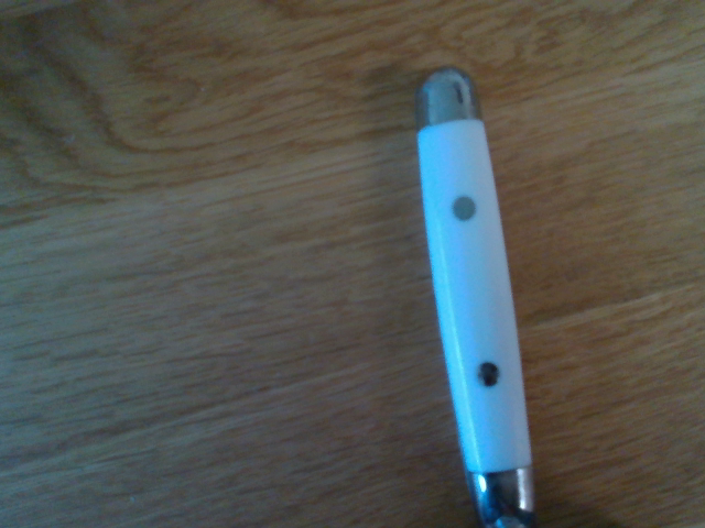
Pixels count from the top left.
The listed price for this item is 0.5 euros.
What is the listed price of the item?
0.5 euros
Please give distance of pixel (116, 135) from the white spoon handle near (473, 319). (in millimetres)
I get 94 mm.
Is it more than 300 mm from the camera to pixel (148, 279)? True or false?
false
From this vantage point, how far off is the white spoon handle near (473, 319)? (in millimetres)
It's roughly 137 mm from the lens.
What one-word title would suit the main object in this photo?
Handle
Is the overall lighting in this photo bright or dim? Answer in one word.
Dim
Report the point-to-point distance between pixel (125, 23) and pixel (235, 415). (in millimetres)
Roughly 98 mm in a straight line.
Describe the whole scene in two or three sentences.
A white handle with shiny metal ends and two round rivet-like spots lies on a brown wooden surface with visible grain. The handle is to the right of centre and runs out of the bottom of the frame. The rest of the surface is empty.
